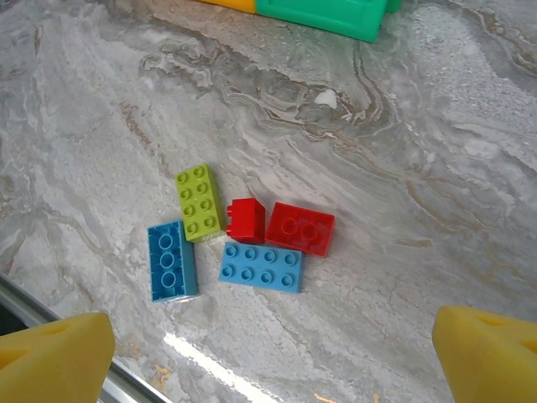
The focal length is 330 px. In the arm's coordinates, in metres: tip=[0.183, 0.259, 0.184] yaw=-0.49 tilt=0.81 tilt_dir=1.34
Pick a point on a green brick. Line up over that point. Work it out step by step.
Green brick: pixel (204, 220)
Going straight down, the gripper lands at: (333, 318)
Offset right in the picture ≈ -0.097 m
Offset up in the picture ≈ 0.081 m
Picture right, in the arm's axes = (cos(yaw), sin(yaw)) = (cos(-0.49), sin(-0.49)) = (0.882, -0.471)
Picture up, in the arm's axes = (-sin(yaw), cos(yaw)) = (0.471, 0.882)
Move = offset right * picture right + offset up * picture up = -0.097 * (0.882, -0.471) + 0.081 * (0.471, 0.882) = (-0.047, 0.117) m
Target = tip + move = (0.183, 0.259) + (-0.047, 0.117) = (0.136, 0.376) m
Distance to move = sqrt((-0.047)^2 + 0.117^2) = 0.126 m
Lined up before the move (within 0.02 m)? 0.126 >= 0.02, so no
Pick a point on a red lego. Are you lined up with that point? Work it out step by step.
Red lego: pixel (304, 230)
Going straight down, the gripper lands at: (333, 318)
Offset right in the picture ≈ -0.014 m
Offset up in the picture ≈ 0.065 m
Picture right, in the arm's axes = (cos(yaw), sin(yaw)) = (cos(-0.49), sin(-0.49)) = (0.882, -0.471)
Picture up, in the arm's axes = (-sin(yaw), cos(yaw)) = (0.471, 0.882)
Move = offset right * picture right + offset up * picture up = -0.014 * (0.882, -0.471) + 0.065 * (0.471, 0.882) = (0.018, 0.064) m
Target = tip + move = (0.183, 0.259) + (0.018, 0.064) = (0.201, 0.323) m
Distance to move = sqrt(0.018^2 + 0.064^2) = 0.066 m
Lined up (within 0.02 m)? 0.066 >= 0.02, so no
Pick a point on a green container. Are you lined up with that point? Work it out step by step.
Green container: pixel (355, 18)
Going straight down, the gripper lands at: (333, 318)
Offset right in the picture ≈ 0.043 m
Offset up in the picture ≈ 0.237 m
Picture right, in the arm's axes = (cos(yaw), sin(yaw)) = (cos(-0.49), sin(-0.49)) = (0.882, -0.471)
Picture up, in the arm's axes = (-sin(yaw), cos(yaw)) = (0.471, 0.882)
Move = offset right * picture right + offset up * picture up = 0.043 * (0.882, -0.471) + 0.237 * (0.471, 0.882) = (0.150, 0.189) m
Target = tip + move = (0.183, 0.259) + (0.150, 0.189) = (0.333, 0.448) m
Distance to move = sqrt(0.150^2 + 0.189^2) = 0.241 m
Lined up (within 0.02 m)? 0.241 >= 0.02, so no
